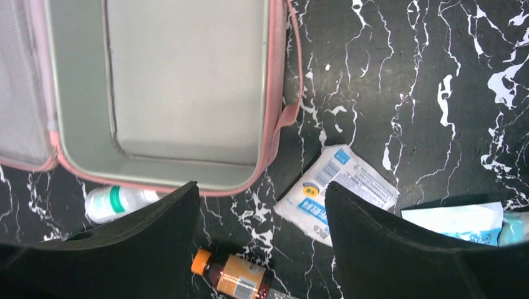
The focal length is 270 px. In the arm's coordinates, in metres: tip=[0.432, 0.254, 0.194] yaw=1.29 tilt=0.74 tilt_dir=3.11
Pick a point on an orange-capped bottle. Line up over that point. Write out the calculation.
Orange-capped bottle: at (239, 278)
Spot straight below the gripper: (289, 143)
Error right in the picture ~ -0.053 m
Error up in the picture ~ -0.157 m
Picture right, in the arm's axes = (cos(yaw), sin(yaw)) = (cos(1.29), sin(1.29)) = (0.277, 0.961)
Picture up, in the arm's axes = (-sin(yaw), cos(yaw)) = (-0.961, 0.277)
Move = error right * picture right + error up * picture up = -0.053 * (0.277, 0.961) + (-0.157) * (-0.961, 0.277) = (0.136, -0.094) m
Goal = tip + move = (0.432, 0.254) + (0.136, -0.094) = (0.568, 0.160) m
Distance to move = sqrt(0.136**2 + (-0.094)**2) = 0.165 m
Already lined up (within 0.02 m)? 0.165 >= 0.02, so no
